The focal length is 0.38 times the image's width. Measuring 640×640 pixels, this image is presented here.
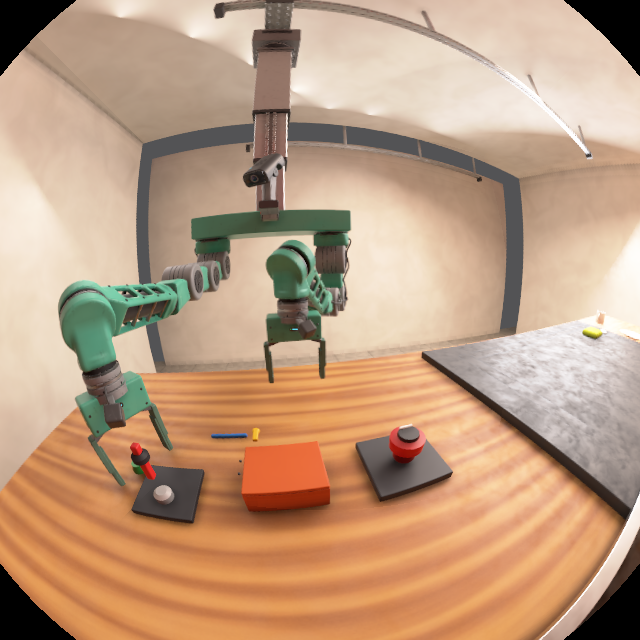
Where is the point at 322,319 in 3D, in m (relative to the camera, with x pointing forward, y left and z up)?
(2.938, -0.030, 0.006)

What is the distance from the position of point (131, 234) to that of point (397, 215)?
10.054ft

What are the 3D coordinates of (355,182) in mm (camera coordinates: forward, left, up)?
(2591, -430, 1666)

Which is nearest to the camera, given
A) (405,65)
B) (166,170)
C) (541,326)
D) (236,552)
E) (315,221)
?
(236,552)

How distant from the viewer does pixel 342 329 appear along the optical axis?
301.5cm

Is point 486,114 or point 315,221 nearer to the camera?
point 315,221

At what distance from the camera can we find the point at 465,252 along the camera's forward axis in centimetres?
307.8

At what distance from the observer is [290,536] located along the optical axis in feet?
0.684

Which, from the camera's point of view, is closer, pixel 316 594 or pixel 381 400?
pixel 316 594

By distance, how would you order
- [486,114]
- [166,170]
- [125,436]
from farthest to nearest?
[166,170]
[486,114]
[125,436]

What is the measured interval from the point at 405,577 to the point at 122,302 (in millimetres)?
499

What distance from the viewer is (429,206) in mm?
2817

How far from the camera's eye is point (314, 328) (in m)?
0.424

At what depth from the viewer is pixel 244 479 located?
0.253m

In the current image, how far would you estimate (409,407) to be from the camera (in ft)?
1.547

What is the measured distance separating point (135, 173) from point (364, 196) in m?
2.638

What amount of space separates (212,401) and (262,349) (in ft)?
7.999

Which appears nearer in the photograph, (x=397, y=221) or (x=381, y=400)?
(x=381, y=400)

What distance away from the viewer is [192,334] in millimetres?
2691

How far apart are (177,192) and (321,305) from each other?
107.87 inches

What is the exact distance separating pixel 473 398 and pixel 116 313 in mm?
712

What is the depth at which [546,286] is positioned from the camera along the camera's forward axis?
2.430 m

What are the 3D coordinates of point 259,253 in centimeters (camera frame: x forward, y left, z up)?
(261.7, 68.5, 75.3)
